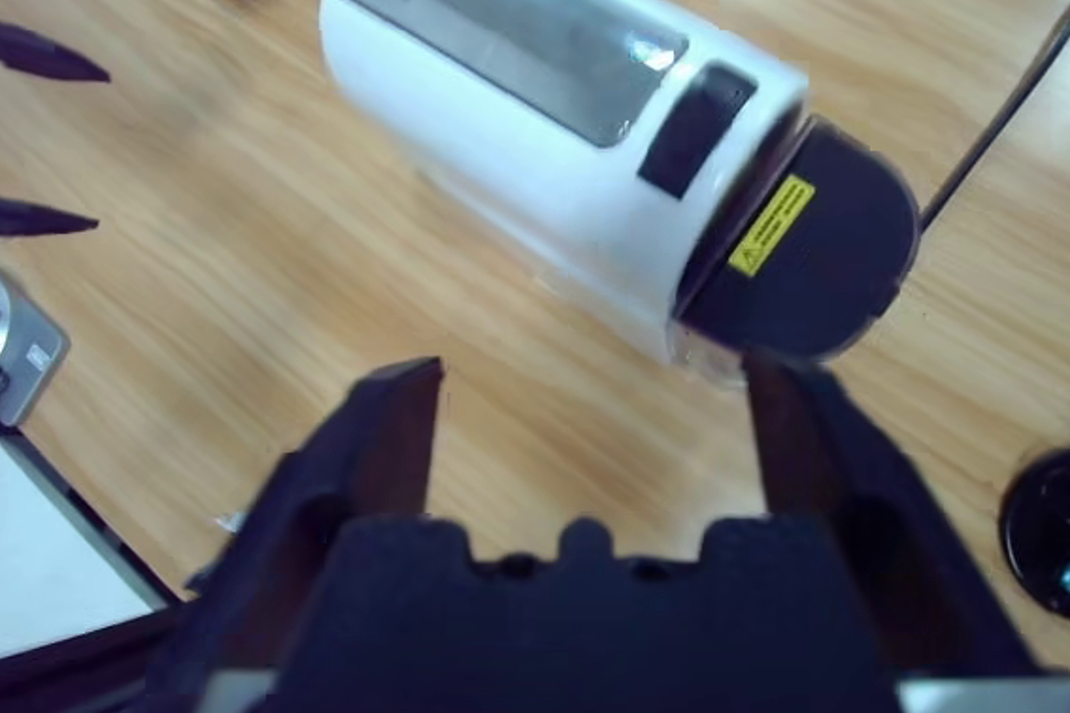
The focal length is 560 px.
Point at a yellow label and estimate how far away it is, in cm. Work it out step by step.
Pixel: (791, 197)
Opposite edges: (738, 270), (803, 182)
Size in the image = sqrt((803 - 738)^2 + (270 - 182)^2) = 109 px
True size: about 4.6 cm
Distance = focal length * true size / size in the image = 560 * 4.6 / 109 = 23.6 cm
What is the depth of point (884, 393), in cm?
38.2
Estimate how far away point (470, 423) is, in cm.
42.9
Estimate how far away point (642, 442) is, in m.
0.406
